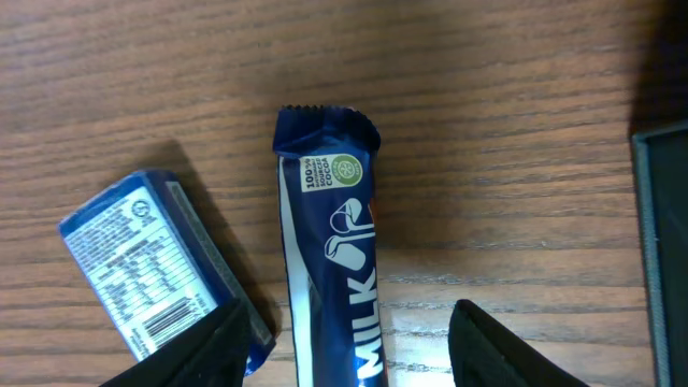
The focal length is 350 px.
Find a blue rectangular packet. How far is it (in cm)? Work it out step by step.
Location: (326, 145)
Edges: (284, 248), (374, 245)
Apparent size = sqrt((374 - 284)^2 + (248 - 245)^2) = 90 px
Physical size ≈ 2.9 cm
Distance from the camera = focal length * physical size / apparent size = 350 * 2.9 / 90 = 11.3 cm
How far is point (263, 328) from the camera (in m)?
0.13
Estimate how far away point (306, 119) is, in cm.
10.4
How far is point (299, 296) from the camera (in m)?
0.11
